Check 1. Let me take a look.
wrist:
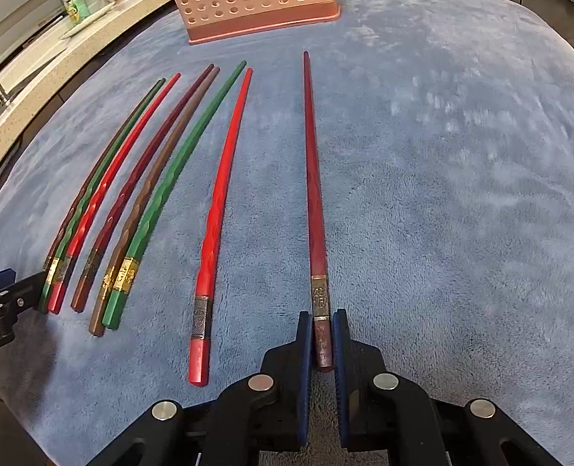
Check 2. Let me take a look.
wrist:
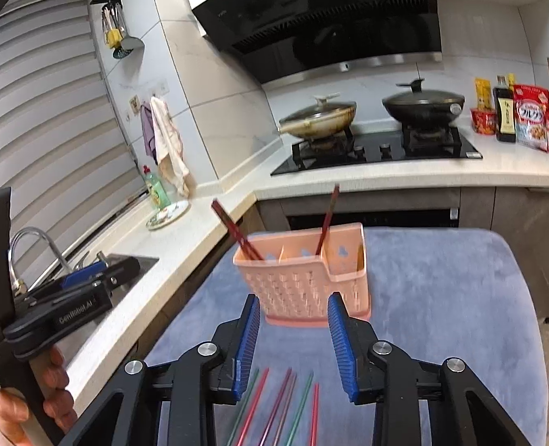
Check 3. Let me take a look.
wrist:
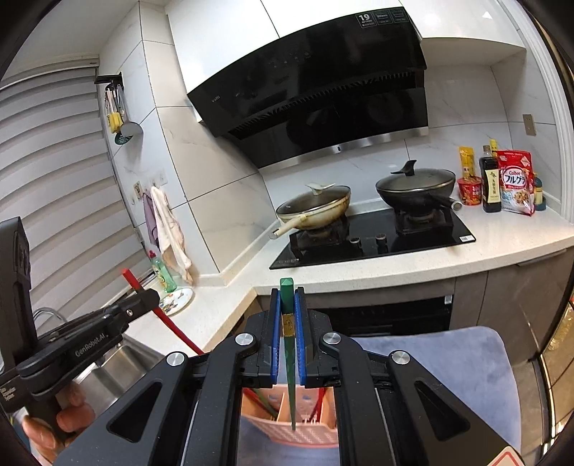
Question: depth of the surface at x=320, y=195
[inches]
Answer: 33.0in

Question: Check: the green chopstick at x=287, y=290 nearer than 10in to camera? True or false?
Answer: True

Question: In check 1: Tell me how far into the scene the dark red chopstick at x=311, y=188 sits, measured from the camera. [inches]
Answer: 6.3in

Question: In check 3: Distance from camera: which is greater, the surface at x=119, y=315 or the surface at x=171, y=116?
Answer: The surface at x=171, y=116

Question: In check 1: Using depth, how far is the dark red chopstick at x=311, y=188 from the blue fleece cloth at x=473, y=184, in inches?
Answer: 3.4in

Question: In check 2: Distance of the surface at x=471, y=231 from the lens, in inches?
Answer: 16.6in

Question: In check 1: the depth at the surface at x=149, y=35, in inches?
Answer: 16.5in

